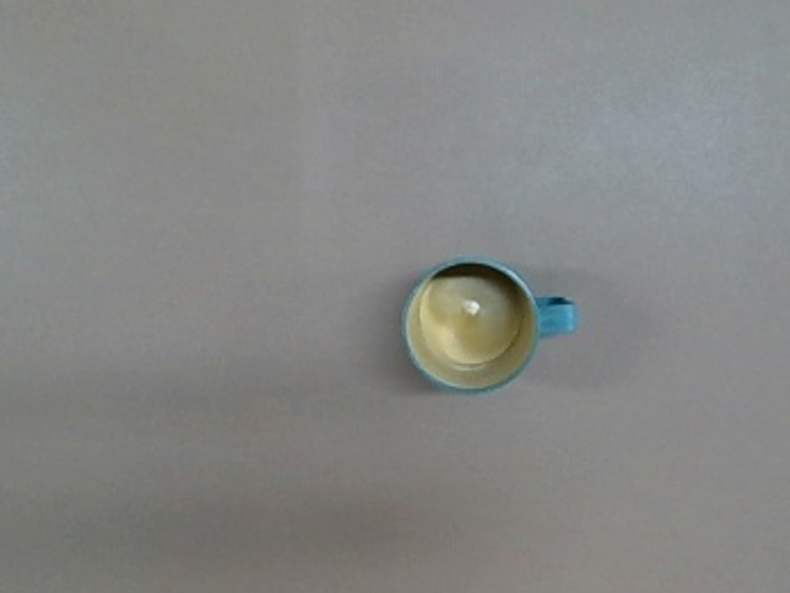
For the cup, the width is 92 mm.
